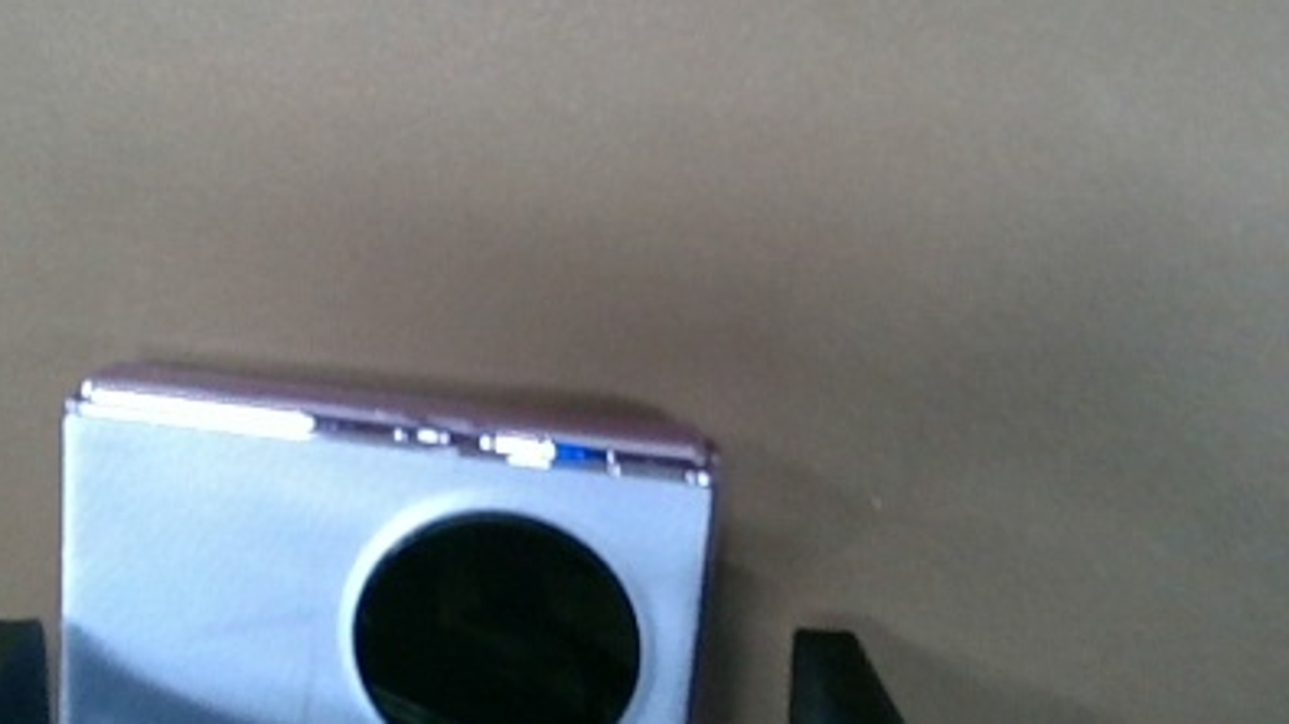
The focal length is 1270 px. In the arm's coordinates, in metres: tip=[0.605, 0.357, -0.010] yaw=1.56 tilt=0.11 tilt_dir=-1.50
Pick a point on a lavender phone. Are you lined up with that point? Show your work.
Lavender phone: at (386, 686)
Going straight down, the gripper lands at: (430, 660)
Offset right in the picture ≈ -0.001 m
Offset up in the picture ≈ 0.008 m (measured parallel to the ground, though from here the point appears below the landing spot)
Picture right, in the arm's axes = (cos(yaw), sin(yaw)) = (cos(1.56), sin(1.56)) = (0.011, 1.000)
Picture up, in the arm's axes = (-sin(yaw), cos(yaw)) = (-1.000, 0.011)
Move = offset right × picture right + offset up × picture up = -0.001 × (0.011, 1.000) + 0.008 × (-1.000, 0.011) = (-0.008, -0.001) m
Goal = tip + move = (0.605, 0.357) + (-0.008, -0.001) = (0.597, 0.356) m
Distance to move = √((-0.008)² + (-0.001)²) = 0.008 m
Lined up (within 0.02 m)? 0.008 < 0.02, so yes
